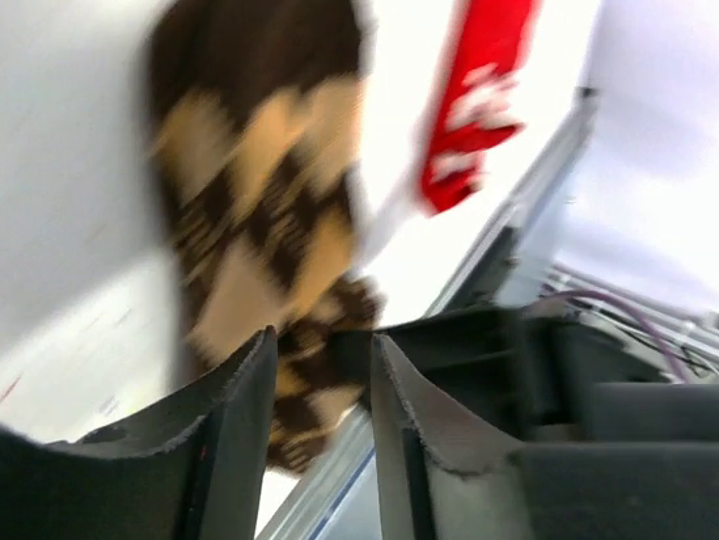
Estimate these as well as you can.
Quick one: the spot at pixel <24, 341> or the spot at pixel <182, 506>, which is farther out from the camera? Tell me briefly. The spot at pixel <24, 341> is farther.
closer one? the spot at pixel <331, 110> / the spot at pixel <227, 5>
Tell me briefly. Should be the spot at pixel <227, 5>.
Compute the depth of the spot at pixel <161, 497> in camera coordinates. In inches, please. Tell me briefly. Looks like 2.3 inches.
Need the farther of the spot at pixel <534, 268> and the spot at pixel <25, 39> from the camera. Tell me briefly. That's the spot at pixel <534, 268>.
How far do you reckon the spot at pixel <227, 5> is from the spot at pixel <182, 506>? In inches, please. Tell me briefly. Roughly 4.5 inches in a straight line.
